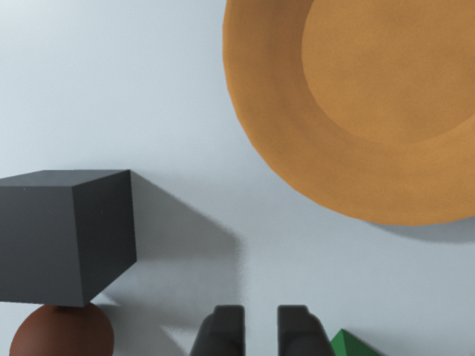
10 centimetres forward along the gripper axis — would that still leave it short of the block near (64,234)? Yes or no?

No

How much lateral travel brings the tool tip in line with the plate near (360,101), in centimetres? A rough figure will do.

Right: 5 centimetres

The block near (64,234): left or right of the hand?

Left

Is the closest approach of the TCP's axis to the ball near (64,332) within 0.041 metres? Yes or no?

No

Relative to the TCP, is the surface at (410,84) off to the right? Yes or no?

Yes

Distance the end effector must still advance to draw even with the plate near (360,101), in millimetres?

About 64 millimetres

